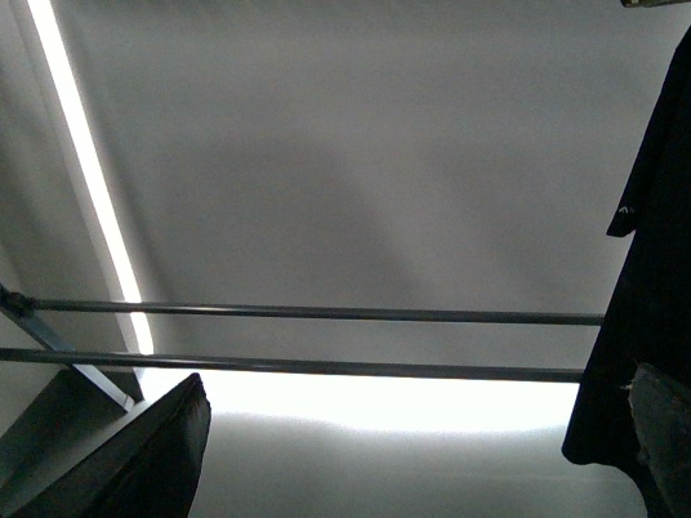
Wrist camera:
Which object, the surface at (85, 210) or the surface at (685, 52), has more distance to the camera?
the surface at (85, 210)

Determine whether the point at (686, 272) is positioned at a distance of less than 90 cm from the camera.
yes

Guess how far the surface at (199, 450) is from the lens. Roughly is fine.
9 cm

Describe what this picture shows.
Two dark horizontal rails run across a pale grey backdrop with bright strips of light, with dark cloth-like material hanging on the right and a dark shape at the lower left.

For the log: distance between the point at (686, 272) and the surface at (148, 429)? Roughly is fine.
77 cm

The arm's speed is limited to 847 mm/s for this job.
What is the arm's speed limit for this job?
847 mm/s

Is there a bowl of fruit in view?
No, there is no bowl of fruit in view.

